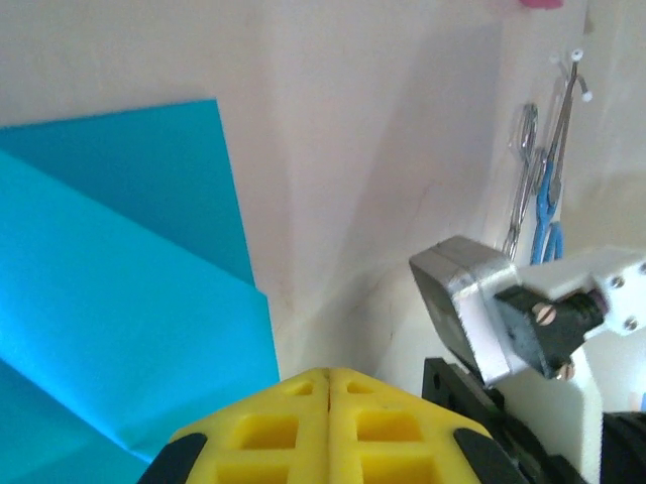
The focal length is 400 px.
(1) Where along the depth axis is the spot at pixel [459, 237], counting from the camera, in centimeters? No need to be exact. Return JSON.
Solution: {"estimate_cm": 15}
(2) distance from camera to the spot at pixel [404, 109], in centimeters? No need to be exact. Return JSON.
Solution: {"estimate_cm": 18}
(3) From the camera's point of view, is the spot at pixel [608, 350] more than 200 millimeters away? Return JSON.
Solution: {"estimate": true}
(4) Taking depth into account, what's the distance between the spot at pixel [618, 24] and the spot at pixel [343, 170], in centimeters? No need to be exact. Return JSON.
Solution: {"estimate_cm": 59}
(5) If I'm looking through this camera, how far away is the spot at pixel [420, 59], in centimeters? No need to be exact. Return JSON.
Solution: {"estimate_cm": 19}
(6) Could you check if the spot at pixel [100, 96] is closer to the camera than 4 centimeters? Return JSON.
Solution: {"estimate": false}
